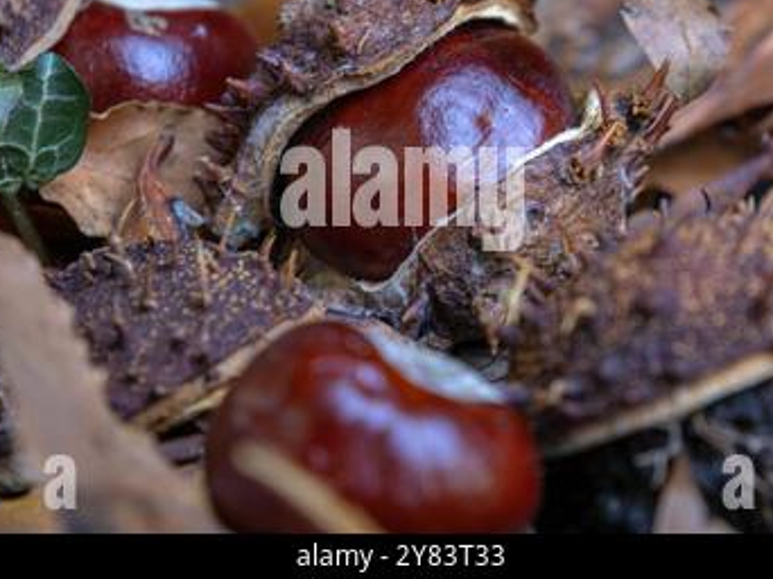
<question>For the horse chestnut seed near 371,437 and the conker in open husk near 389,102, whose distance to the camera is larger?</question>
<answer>the conker in open husk</answer>
